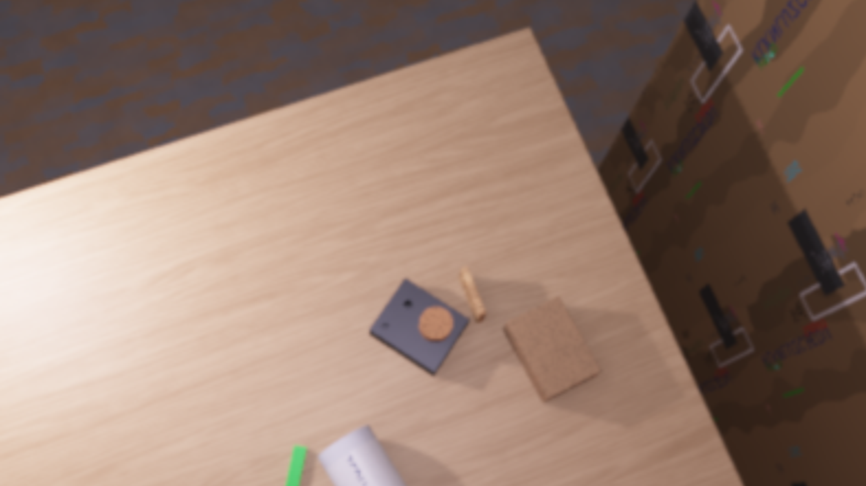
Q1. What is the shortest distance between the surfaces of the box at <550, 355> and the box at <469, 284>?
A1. 2 centimetres.

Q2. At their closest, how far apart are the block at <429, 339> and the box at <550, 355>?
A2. 4 centimetres.

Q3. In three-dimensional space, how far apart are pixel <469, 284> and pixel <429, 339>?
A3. 7 centimetres.

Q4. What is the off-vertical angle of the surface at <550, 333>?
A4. 90°.

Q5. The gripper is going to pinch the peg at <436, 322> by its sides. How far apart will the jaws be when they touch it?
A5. 3 centimetres.

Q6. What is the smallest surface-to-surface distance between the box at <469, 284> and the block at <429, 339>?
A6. 1 centimetre.

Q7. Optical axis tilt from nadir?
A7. 19°.

